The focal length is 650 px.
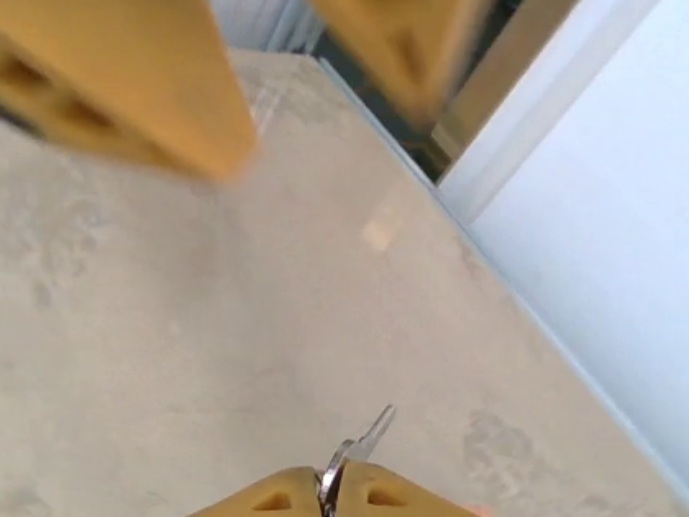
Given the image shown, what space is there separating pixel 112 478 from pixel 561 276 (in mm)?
511

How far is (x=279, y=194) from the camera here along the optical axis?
553 mm

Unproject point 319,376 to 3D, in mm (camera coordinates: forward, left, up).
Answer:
(435, 17, -80)

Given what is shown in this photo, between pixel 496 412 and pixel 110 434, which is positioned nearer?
pixel 110 434

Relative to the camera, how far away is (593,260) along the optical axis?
0.657 metres

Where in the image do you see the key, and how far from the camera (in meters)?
(365,448), 0.407 meters

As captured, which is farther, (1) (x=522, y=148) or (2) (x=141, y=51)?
(1) (x=522, y=148)

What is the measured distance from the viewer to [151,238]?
1.464 feet

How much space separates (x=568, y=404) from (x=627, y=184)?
0.223 metres

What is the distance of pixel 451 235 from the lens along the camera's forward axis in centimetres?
64.3

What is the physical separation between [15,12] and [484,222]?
27.16 inches

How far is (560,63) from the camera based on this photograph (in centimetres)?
65.6

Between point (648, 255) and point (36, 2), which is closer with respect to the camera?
point (36, 2)

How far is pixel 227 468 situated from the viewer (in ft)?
1.168

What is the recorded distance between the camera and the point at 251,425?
15.08 inches

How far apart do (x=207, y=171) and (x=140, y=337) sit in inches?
11.53

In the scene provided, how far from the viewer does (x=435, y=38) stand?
0.265 ft

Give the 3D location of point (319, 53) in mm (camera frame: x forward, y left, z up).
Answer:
(823, 32, 260)
